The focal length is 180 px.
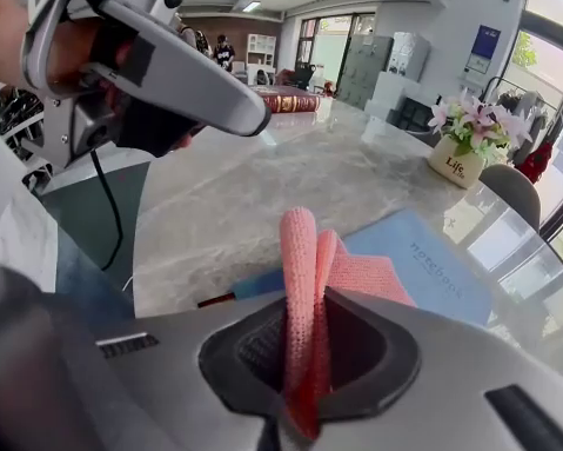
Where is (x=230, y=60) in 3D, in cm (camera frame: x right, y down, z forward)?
(-134.0, -362.5, 304.5)

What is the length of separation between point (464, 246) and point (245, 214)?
26.9cm

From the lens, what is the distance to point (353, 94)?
96.94 inches

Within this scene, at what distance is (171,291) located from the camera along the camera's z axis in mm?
124

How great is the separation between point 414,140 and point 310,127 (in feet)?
1.115

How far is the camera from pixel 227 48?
282.2 centimetres

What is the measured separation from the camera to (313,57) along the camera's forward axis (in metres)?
3.299

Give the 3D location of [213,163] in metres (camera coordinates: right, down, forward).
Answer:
(-0.095, -0.082, 0.232)

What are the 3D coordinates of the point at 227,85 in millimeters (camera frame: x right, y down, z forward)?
(-27, -62, 66)

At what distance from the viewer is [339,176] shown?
0.760 ft

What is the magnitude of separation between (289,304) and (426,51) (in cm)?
335.4

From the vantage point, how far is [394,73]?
1.655 meters

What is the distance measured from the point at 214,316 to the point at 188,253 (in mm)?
90

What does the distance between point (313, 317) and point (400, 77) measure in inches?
116.02

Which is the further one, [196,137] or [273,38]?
[273,38]

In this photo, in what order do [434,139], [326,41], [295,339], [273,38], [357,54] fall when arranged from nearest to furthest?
[295,339] → [434,139] → [357,54] → [326,41] → [273,38]

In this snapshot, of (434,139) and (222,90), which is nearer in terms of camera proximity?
(222,90)

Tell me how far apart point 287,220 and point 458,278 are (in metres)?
0.175

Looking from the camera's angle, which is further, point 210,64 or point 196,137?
point 196,137

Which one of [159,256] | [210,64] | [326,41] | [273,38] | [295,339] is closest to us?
[210,64]

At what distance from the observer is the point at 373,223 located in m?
0.176

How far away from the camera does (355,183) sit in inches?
8.77

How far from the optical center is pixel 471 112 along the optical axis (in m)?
0.161
